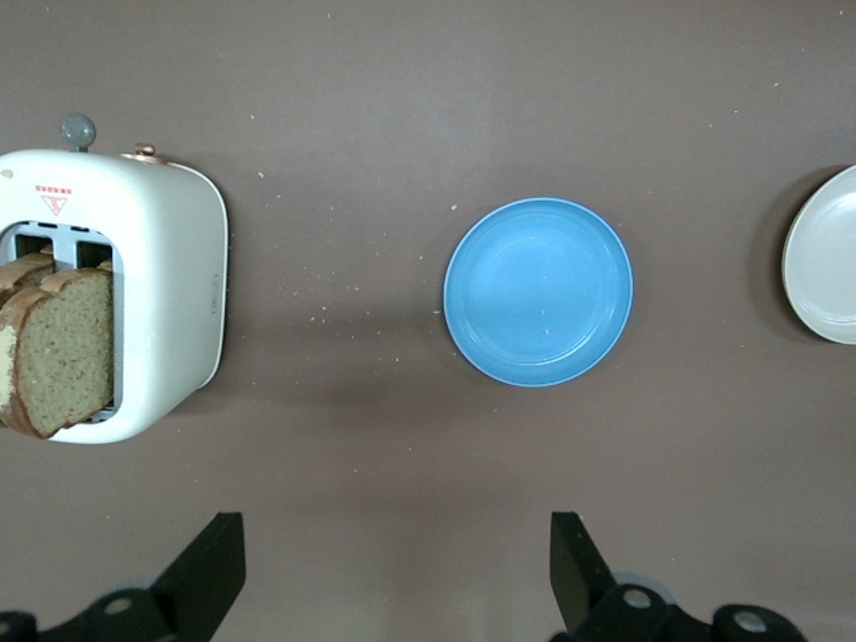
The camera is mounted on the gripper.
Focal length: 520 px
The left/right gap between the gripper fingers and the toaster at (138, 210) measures 0.202 meters left.
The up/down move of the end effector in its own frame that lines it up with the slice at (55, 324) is 0.048 meters up.
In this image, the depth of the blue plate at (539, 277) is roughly 0.551 meters.
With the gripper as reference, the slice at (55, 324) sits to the left.
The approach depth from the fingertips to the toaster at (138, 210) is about 0.217 meters.
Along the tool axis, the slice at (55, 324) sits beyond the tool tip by 0.178 meters.
